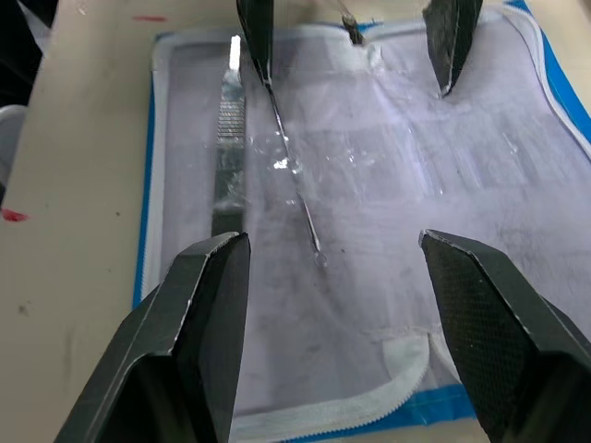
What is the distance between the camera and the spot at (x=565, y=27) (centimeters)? 19.2
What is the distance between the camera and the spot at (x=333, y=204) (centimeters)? 13.3
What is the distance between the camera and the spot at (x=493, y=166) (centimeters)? 14.4
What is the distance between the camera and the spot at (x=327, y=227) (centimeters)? 12.9
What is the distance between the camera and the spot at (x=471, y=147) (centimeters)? 14.8
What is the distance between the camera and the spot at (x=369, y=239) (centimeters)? 12.8
